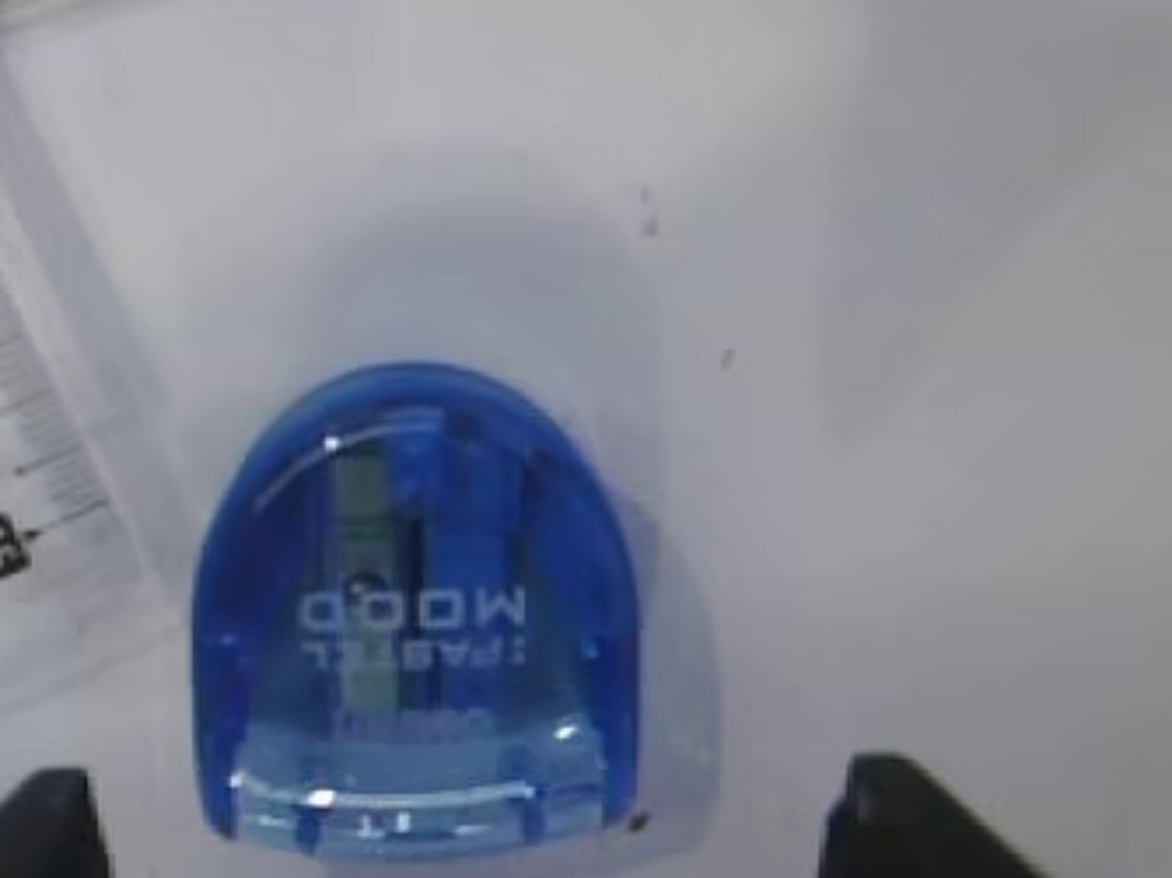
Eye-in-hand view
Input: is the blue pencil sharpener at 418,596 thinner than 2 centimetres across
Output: No.
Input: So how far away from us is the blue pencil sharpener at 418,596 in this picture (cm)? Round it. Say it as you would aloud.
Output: Thirteen centimetres.
